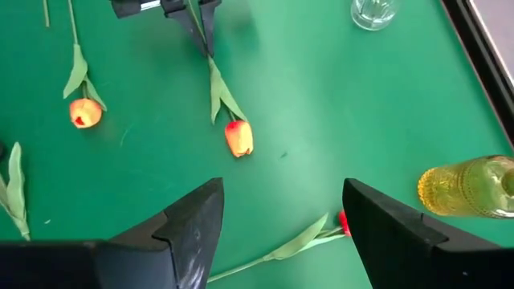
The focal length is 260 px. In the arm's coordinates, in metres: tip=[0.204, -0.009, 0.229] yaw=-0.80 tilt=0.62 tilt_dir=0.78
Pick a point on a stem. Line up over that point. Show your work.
Stem: pixel (259, 260)
Going straight down, the gripper lands at: (269, 207)
Gap right in the image ~ -0.012 m
Gap up in the image ~ -0.066 m
Image right, in the arm's axes = (cos(yaw), sin(yaw)) = (cos(-0.80), sin(-0.80)) = (0.697, -0.717)
Image up, in the arm's axes = (-sin(yaw), cos(yaw)) = (0.717, 0.697)
Move = gap right * image right + gap up * image up = -0.012 * (0.697, -0.717) + (-0.066) * (0.717, 0.697) = (-0.056, -0.037) m
Goal = tip + move = (0.204, -0.009) + (-0.056, -0.037) = (0.148, -0.046) m
Length of the move = sqrt((-0.056)**2 + (-0.037)**2) = 0.067 m
Already lined up (within 0.02 m)? 0.067 >= 0.02, so no
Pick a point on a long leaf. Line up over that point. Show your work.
Long leaf: pixel (293, 247)
Going straight down, the gripper lands at: (269, 207)
Gap right in the image ~ 0.030 m
Gap up in the image ~ -0.050 m
Image right, in the arm's axes = (cos(yaw), sin(yaw)) = (cos(-0.80), sin(-0.80)) = (0.697, -0.717)
Image up, in the arm's axes = (-sin(yaw), cos(yaw)) = (0.717, 0.697)
Move = gap right * image right + gap up * image up = 0.030 * (0.697, -0.717) + (-0.050) * (0.717, 0.697) = (-0.015, -0.056) m
Goal = tip + move = (0.204, -0.009) + (-0.015, -0.056) = (0.189, -0.065) m
Length of the move = sqrt((-0.015)**2 + (-0.056)**2) = 0.058 m
Already lined up (within 0.02 m)? 0.058 >= 0.02, so no
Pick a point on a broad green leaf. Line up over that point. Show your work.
Broad green leaf: pixel (79, 71)
Going straight down, the gripper lands at: (269, 207)
Gap right in the image ~ -0.275 m
Gap up in the image ~ 0.189 m
Image right, in the arm's axes = (cos(yaw), sin(yaw)) = (cos(-0.80), sin(-0.80)) = (0.697, -0.717)
Image up, in the arm's axes = (-sin(yaw), cos(yaw)) = (0.717, 0.697)
Move = gap right * image right + gap up * image up = -0.275 * (0.697, -0.717) + 0.189 * (0.717, 0.697) = (-0.056, 0.329) m
Goal = tip + move = (0.204, -0.009) + (-0.056, 0.329) = (0.148, 0.320) m
Length of the move = sqrt((-0.056)**2 + 0.329**2) = 0.334 m
Already lined up (within 0.02 m)? 0.334 >= 0.02, so no
